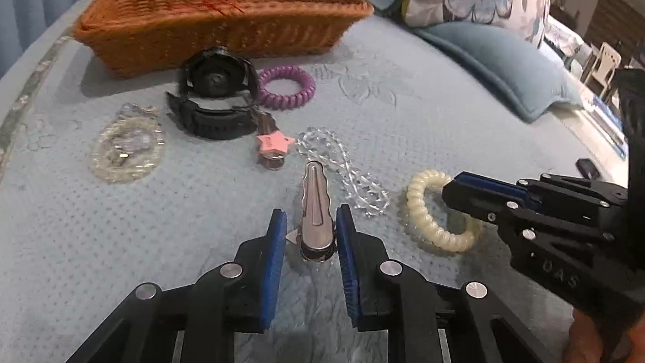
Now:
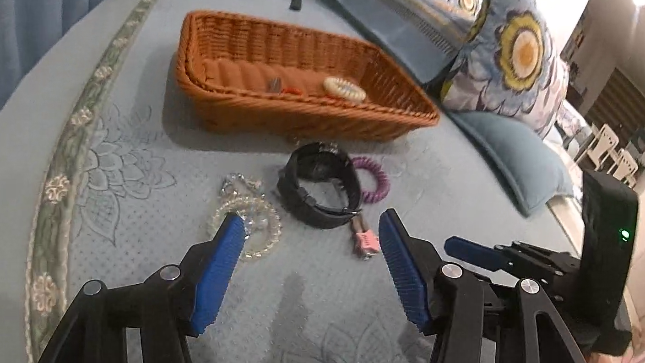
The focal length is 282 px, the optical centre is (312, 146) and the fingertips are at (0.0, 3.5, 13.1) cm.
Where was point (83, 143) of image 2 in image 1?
[18, 121]
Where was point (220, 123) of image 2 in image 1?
[122, 66]
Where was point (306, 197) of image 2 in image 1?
[187, 102]
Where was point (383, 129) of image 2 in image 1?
[308, 34]
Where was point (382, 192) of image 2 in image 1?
[305, 93]
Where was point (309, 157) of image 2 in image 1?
[200, 69]
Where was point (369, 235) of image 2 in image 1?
[275, 137]
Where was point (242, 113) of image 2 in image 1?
[130, 45]
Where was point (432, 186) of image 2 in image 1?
[386, 87]
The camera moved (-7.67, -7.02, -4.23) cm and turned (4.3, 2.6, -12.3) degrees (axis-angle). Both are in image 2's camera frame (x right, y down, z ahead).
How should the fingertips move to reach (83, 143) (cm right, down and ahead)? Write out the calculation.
Same point in image 1: (18, 121)
Lens distortion: too large to triangulate
Depth by eye ≈ 18.5 cm
Right of the camera ≈ -20.0 cm
Down from the camera ≈ -0.3 cm
From the fingertips = (right, down, depth) − fingertips = (-20.0, -0.3, 18.5) − (0.0, 3.5, 13.1) = (-20.0, -3.8, 5.4) cm
Between the fingers? no
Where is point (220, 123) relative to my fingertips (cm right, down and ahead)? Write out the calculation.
Same point in image 1: (122, 66)
Lens distortion: too large to triangulate
Depth by eye ≈ 23.6 cm
Right of the camera ≈ -8.1 cm
Down from the camera ≈ -2.0 cm
From the fingertips = (right, down, depth) − fingertips = (-8.1, -2.0, 23.6) − (0.0, 3.5, 13.1) = (-8.1, -5.5, 10.5) cm
Between the fingers? no
